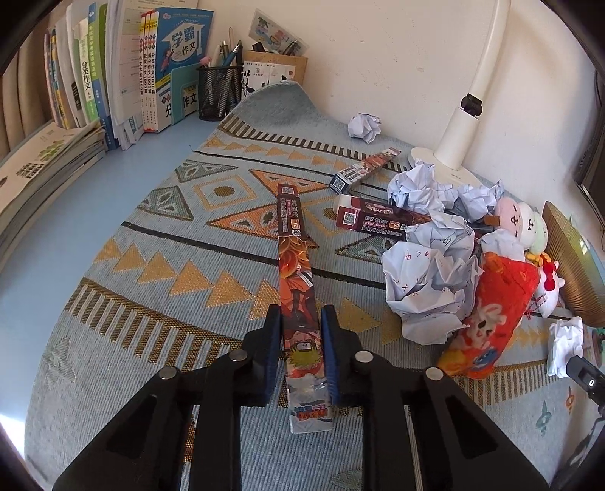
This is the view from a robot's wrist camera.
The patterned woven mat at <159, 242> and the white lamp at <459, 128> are 401 mm apart.
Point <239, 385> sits 66 mm from the camera.
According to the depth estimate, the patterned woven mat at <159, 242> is 150 mm from the camera.
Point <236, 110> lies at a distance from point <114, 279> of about 257 mm.
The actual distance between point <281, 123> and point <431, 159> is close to 237 mm.
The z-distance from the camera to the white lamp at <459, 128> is 251 mm.
